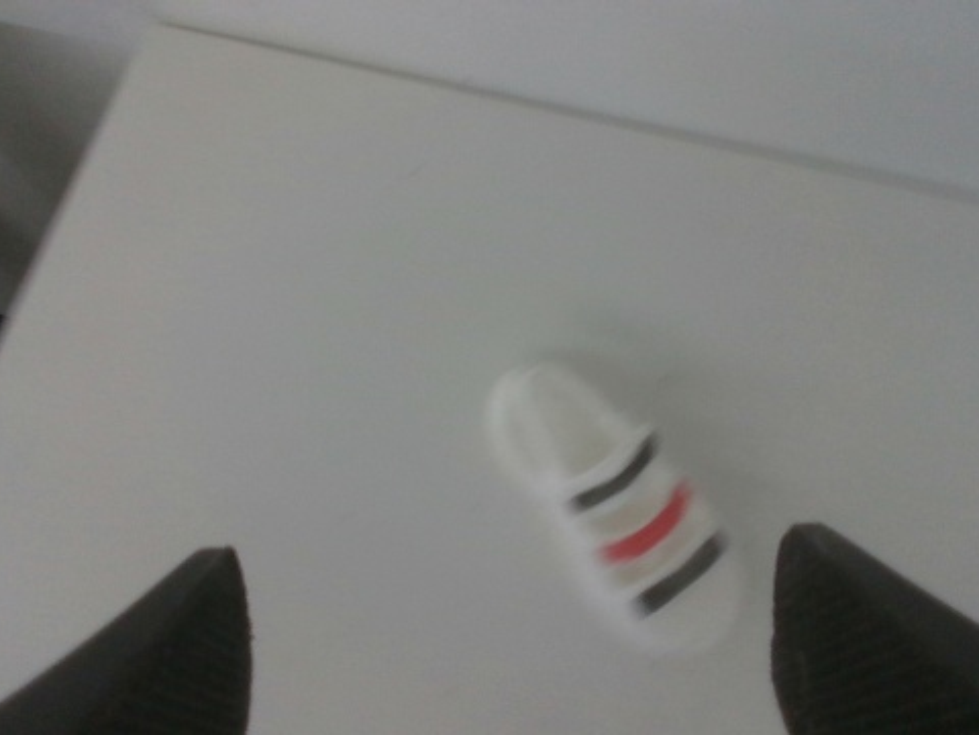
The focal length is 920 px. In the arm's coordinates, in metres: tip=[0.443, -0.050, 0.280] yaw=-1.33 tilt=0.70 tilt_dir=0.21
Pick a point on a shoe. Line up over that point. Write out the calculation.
Shoe: pixel (623, 507)
Going straight down, the gripper lands at: (495, 663)
Gap right in the picture ≈ 0.048 m
Gap up in the picture ≈ 0.051 m
Picture right, in the arm's axes = (cos(yaw), sin(yaw)) = (cos(-1.33), sin(-1.33)) = (0.238, -0.971)
Picture up, in the arm's axes = (-sin(yaw), cos(yaw)) = (0.971, 0.238)
Move = gap right × picture right + gap up × picture up = 0.048 × (0.238, -0.971) + 0.051 × (0.971, 0.238) = (0.061, -0.034) m
Goal = tip + move = (0.443, -0.050) + (0.061, -0.034) = (0.504, -0.084) m
Distance to move = √(0.061² + (-0.034)²) = 0.070 m
Lined up to begin with (within 0.02 m)? 0.070 ≥ 0.02, so no
